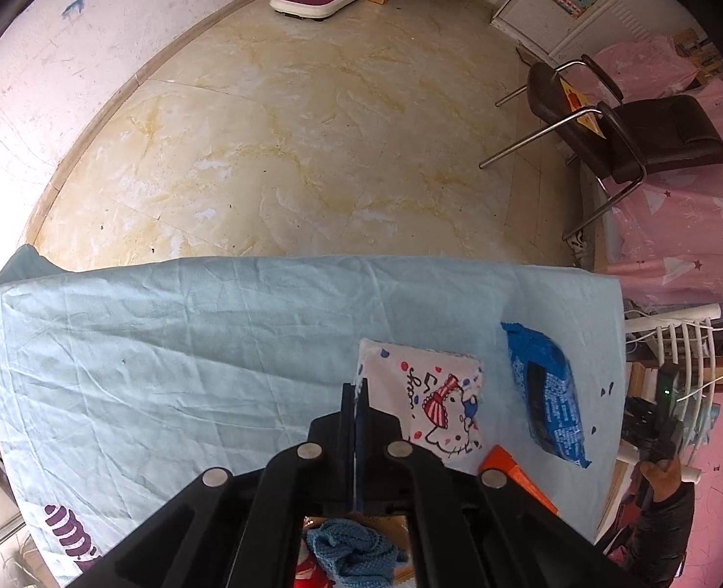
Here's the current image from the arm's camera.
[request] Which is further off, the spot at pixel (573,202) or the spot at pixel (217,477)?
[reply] spot at pixel (573,202)
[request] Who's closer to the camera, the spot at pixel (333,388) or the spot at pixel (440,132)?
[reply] spot at pixel (333,388)
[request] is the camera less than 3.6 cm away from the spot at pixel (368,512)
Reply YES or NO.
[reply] NO
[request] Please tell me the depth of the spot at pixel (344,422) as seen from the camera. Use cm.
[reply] 9.1
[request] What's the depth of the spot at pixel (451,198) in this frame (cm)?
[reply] 108.8
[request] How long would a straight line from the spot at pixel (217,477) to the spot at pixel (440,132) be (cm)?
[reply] 137.2
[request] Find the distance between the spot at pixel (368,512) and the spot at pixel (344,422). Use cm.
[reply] 3.2
